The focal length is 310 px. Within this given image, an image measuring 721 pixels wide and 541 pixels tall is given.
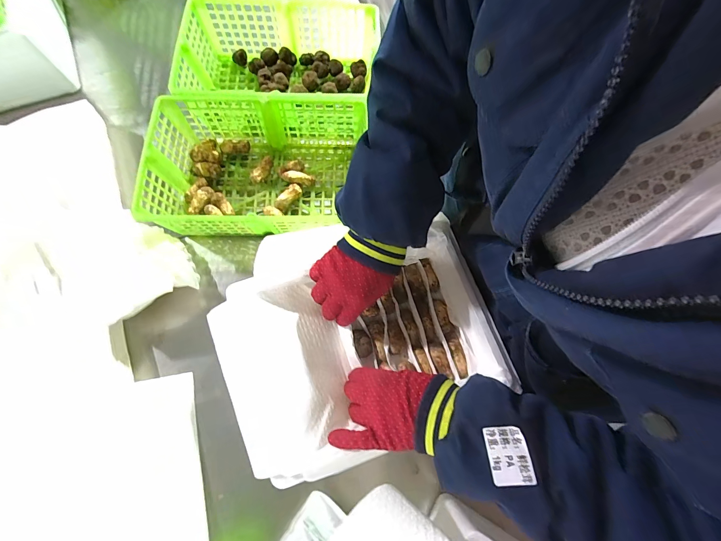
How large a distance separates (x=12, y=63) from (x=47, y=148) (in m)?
0.165

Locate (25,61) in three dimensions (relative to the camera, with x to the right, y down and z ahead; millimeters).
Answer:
(-560, -350, 526)

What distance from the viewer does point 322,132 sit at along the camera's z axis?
578 millimetres

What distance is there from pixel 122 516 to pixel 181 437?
101 mm

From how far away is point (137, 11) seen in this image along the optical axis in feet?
2.147

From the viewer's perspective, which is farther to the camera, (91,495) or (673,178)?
(91,495)

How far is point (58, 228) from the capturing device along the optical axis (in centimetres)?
47.1

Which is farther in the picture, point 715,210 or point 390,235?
point 390,235

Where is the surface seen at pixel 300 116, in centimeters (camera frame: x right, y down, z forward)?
(-10.3, -26.5, 53.9)

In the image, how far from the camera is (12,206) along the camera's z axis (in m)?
0.479

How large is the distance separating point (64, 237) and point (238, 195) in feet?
0.844

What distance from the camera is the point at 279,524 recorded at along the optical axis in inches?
16.91

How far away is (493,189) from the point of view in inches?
9.18

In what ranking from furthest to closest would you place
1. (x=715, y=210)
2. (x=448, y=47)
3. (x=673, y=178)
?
(x=448, y=47), (x=673, y=178), (x=715, y=210)

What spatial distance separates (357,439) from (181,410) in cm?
29.3

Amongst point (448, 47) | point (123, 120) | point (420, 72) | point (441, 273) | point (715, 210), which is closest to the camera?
point (715, 210)

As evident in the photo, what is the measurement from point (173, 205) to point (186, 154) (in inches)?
4.22

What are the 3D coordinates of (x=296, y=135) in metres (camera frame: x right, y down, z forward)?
(-0.118, -0.248, 0.577)

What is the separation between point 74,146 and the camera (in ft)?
1.651

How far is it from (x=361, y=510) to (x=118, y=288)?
0.436 meters

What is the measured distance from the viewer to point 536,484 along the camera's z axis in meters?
0.233

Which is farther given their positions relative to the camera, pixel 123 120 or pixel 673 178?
pixel 123 120

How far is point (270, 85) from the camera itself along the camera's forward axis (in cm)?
59.9
